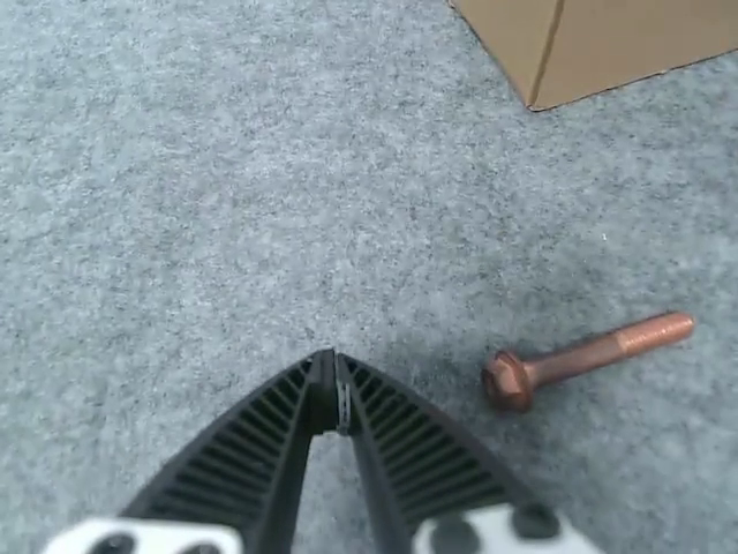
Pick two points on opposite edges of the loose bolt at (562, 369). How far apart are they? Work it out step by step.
Real size ~ 6.1 cm
Edge pixels: (484, 387), (656, 348)
Apparent size = sqrt((656 - 484)**2 + (387 - 348)**2) = 176 px
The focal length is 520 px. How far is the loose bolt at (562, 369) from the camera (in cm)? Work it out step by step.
Depth = focal length * real size / apparent size = 520 * 6.1 / 176 = 18.0 cm
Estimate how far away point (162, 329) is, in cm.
19.4
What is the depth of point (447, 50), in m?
0.26
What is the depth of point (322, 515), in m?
0.16
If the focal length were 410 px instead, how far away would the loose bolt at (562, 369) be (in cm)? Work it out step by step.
Depth = focal length * real size / apparent size = 410 * 6.1 / 176 = 14.2 cm
